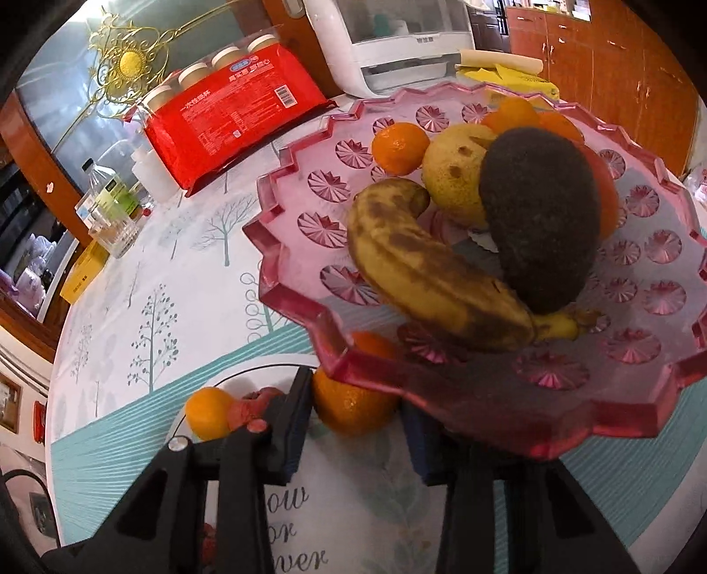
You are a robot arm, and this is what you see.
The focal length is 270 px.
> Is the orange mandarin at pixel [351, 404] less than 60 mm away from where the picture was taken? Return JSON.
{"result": false}
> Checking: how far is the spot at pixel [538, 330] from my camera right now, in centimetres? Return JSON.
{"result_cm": 8}
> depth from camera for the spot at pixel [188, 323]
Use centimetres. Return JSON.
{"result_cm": 19}
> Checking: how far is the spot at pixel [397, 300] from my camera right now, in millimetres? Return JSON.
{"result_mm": 87}
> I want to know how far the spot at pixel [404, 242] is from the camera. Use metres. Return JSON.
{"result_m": 0.09}
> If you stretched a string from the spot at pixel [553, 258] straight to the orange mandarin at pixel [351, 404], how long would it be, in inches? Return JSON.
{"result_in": 4}
